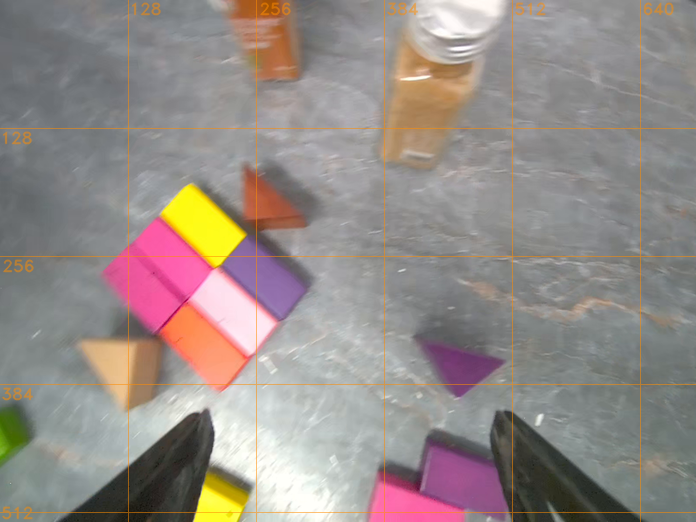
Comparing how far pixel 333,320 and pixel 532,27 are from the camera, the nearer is pixel 333,320.
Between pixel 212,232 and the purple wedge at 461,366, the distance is 20 cm.
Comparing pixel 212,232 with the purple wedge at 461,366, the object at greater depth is pixel 212,232.
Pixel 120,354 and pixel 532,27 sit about 42 cm from each other.
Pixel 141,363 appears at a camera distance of 20 cm.
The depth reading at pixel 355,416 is 22 cm.
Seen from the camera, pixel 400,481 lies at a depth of 20 cm.
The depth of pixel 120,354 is 20 cm.
